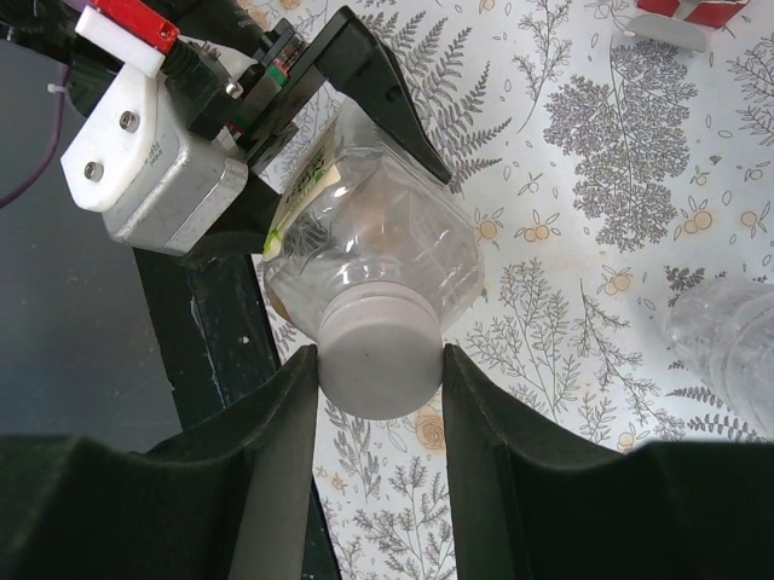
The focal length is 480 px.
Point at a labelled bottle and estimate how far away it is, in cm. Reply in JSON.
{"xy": [375, 262], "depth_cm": 17.7}
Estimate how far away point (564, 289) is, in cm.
32.3
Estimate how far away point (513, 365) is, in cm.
33.8
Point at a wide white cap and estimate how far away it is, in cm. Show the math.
Position in the image: (380, 361)
Edges: (380, 282), (380, 419)
Apparent span = 419 − 282 = 137 px
Real span ≈ 4.3 cm
Distance = focal length × real span / apparent span = 480 × 4.3 / 137 = 15.1 cm
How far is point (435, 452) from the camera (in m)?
0.362
